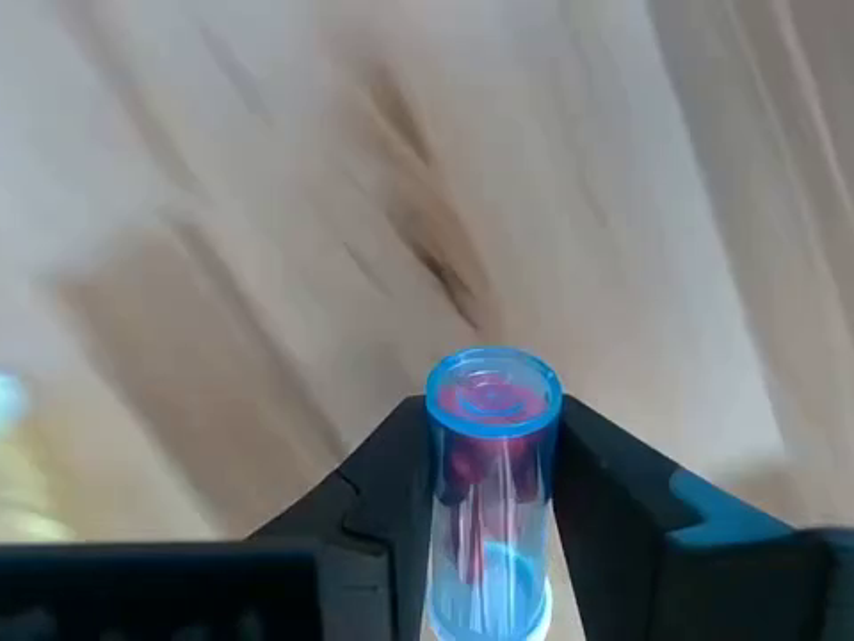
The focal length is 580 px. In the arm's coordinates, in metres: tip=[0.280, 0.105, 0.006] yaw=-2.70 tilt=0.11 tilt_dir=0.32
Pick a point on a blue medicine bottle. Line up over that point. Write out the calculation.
Blue medicine bottle: at (491, 469)
Going straight down, the gripper lands at: (495, 418)
Error right in the picture ≈ 0.000 m
Error up in the picture ≈ 0.002 m
Picture right, in the arm's axes = (cos(yaw), sin(yaw)) = (cos(-2.70), sin(-2.70)) = (-0.904, -0.427)
Picture up, in the arm's axes = (-sin(yaw), cos(yaw)) = (0.427, -0.904)
Move = error right × picture right + error up × picture up = 0.000 × (-0.904, -0.427) + 0.002 × (0.427, -0.904) = (0.001, -0.002) m
Target = tip + move = (0.280, 0.105) + (0.001, -0.002) = (0.281, 0.103) m
Length of the move = √(0.001² + (-0.002)²) = 0.002 m
Lined up to begin with (within 0.02 m)? 0.002 < 0.02, so yes
